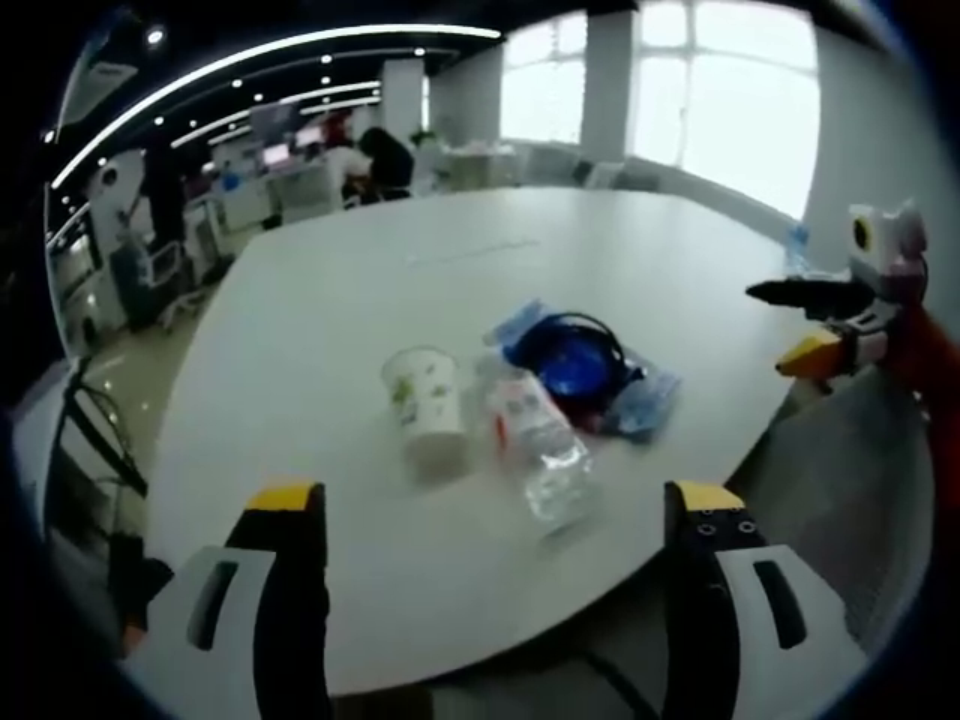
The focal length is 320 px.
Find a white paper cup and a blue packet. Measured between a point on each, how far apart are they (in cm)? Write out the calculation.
White paper cup: pixel (417, 374), depth ≈ 25.0 cm
Blue packet: pixel (638, 411), depth ≈ 28.5 cm
Difference across the image ≈ 20.6 cm
Depth difference = 28.5 - 25.0 = 3.5 cm
Distance = sqrt(difference across the image^2 + depth difference^2) = sqrt(20.6^2 + 3.5^2) = 20.9 cm
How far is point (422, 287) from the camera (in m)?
0.492
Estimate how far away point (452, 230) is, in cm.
72.5
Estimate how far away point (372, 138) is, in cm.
196.2
